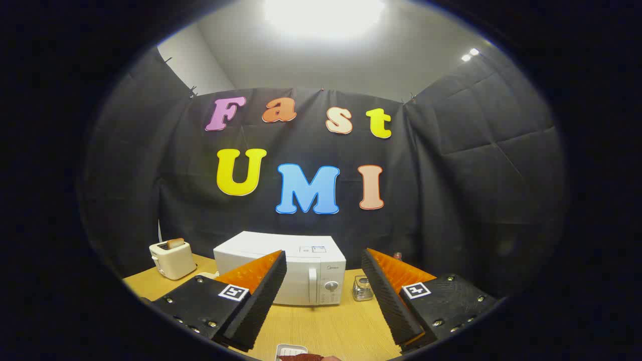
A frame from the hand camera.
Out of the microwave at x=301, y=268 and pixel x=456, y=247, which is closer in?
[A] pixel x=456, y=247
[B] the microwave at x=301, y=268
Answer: B
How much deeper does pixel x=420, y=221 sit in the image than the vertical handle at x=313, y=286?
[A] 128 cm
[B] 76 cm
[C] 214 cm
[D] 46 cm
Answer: D
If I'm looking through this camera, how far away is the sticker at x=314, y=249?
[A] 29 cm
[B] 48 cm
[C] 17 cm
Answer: B
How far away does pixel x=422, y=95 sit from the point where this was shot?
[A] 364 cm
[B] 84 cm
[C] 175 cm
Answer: B
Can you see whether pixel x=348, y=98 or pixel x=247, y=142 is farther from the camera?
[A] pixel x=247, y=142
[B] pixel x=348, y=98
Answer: B
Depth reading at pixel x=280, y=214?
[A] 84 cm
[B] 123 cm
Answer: A
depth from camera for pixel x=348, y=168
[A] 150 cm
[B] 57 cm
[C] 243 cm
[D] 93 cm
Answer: D
